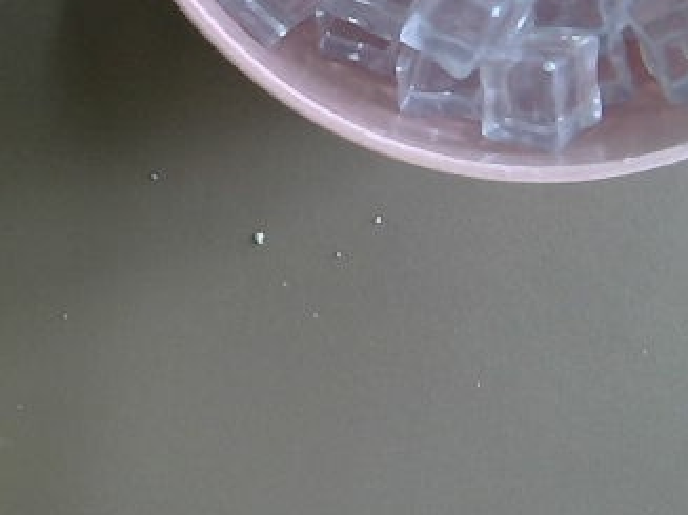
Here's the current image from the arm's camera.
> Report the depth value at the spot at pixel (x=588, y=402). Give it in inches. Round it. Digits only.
13
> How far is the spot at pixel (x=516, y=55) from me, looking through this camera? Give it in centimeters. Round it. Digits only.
23
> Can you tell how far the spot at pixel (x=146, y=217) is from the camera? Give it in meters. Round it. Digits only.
0.30
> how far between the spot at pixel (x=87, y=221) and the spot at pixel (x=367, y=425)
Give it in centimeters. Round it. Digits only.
11
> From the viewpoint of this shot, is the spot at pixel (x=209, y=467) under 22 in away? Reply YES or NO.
YES.
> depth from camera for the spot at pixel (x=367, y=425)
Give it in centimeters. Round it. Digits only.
32
